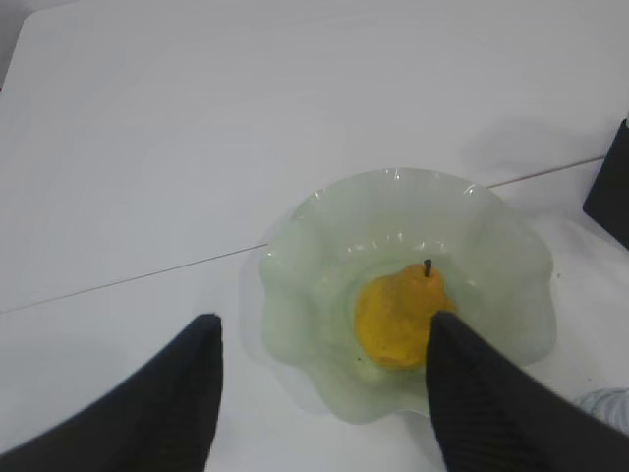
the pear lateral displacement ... Right by 5 cm
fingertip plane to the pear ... 18 cm
